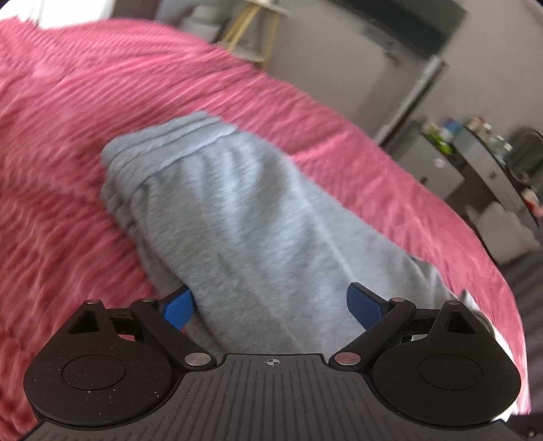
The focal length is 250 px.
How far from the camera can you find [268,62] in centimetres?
154.1

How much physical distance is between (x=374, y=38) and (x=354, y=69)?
27.8 centimetres

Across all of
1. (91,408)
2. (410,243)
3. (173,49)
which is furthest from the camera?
(173,49)

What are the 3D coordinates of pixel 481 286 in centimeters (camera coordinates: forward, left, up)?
(39.2, -43.6, -12.4)

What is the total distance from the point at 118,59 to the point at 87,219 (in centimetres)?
35.4

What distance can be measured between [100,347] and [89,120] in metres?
0.29

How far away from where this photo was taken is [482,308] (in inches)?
13.57

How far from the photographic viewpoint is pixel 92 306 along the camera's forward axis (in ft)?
0.26

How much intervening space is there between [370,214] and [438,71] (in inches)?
53.93

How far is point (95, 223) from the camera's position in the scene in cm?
16.9

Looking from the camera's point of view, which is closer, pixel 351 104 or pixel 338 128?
pixel 338 128

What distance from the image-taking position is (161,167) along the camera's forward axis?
0.17 m

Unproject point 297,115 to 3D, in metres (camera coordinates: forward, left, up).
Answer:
(0.436, -0.046, 0.205)

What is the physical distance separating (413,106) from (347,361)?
5.187 ft

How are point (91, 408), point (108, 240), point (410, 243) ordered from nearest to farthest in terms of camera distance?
point (91, 408) < point (108, 240) < point (410, 243)

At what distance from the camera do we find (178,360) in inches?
2.36

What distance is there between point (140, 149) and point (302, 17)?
177.4 cm

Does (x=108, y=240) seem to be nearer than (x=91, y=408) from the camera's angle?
No

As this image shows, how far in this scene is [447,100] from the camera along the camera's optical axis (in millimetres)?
1217

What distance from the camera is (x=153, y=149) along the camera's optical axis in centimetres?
17.6

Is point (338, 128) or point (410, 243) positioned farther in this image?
point (338, 128)

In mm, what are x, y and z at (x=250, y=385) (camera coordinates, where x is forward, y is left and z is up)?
(52, 5, -37)

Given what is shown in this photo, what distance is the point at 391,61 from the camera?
1274 mm
